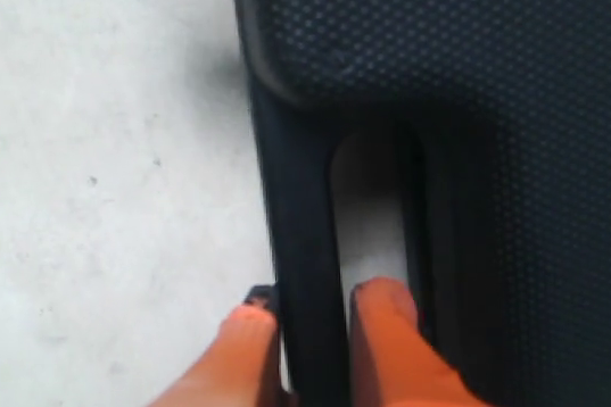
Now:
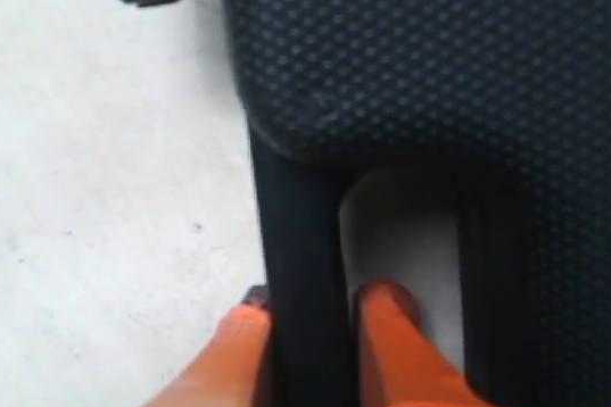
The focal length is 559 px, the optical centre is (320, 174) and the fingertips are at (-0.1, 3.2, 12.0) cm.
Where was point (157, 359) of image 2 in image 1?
[40, 296]
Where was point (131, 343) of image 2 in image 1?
[16, 281]
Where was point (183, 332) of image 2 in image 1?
[68, 273]
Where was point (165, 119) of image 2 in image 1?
[76, 81]
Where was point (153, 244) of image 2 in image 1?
[49, 193]
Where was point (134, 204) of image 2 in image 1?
[36, 154]
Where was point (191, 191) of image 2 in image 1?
[91, 148]
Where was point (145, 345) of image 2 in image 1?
[29, 282]
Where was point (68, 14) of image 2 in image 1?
out of view
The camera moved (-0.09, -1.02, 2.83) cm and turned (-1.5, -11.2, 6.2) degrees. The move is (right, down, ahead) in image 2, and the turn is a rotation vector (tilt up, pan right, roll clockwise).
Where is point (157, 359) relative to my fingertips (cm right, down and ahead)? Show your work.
Match in image 1: (40, 296)
Lens distortion: small
Corrected for the turn = (40, 296) rotated by (1.5, 11.2, -6.2) degrees = (179, 294)
Disparity in y = 294 - 359 = -65 px
Pixels from centre = 294 - 174 = 120 px
Depth = (focal length * move down - pixels from centre * move ahead) / disparity = (559 * (-1.02) - 120 * 2.83) / (-65) = (-570.18 - 339.6) / (-65) = -909.78 / (-65) = 14.0 cm
Right of the camera = (x - centre x) * depth / focal length = (157 - 320) * 14.0 / 559 = -4.1 cm
Down from the camera = (y - centre y) * depth / focal length = (359 - 174) * 14.0 / 559 = 4.6 cm
From the fingertips = (right, down, depth) - fingertips = (-4.1, 4.6, 14.0) - (-0.1, 3.2, 12.0) = (-4.0, 1.4, 2.0) cm
Between the fingers? no
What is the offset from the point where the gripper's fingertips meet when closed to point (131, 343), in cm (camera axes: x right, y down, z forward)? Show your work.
Match in image 1: (16, 281)
Lens distortion: small
Corrected for the turn = (16, 281) rotated by (1.5, 11.2, -6.2) degrees = (157, 282)
Disparity in y = 282 - 343 = -61 px
Pixels from centre = 282 - 174 = 108 px
Depth = (focal length * move down - pixels from centre * move ahead) / disparity = (559 * (-1.02) - 108 * 2.83) / (-61) = (-570.18 - 305.64) / (-61) = -875.82 / (-61) = 14.4 cm
Right of the camera = (x - centre x) * depth / focal length = (131 - 320) * 14.4 / 559 = -4.9 cm
Down from the camera = (y - centre y) * depth / focal length = (343 - 174) * 14.4 / 559 = 4.4 cm
From the fingertips = (right, down, depth) - fingertips = (-4.9, 4.4, 14.4) - (-0.1, 3.2, 12.0) = (-4.8, 1.2, 2.4) cm
Between the fingers? no
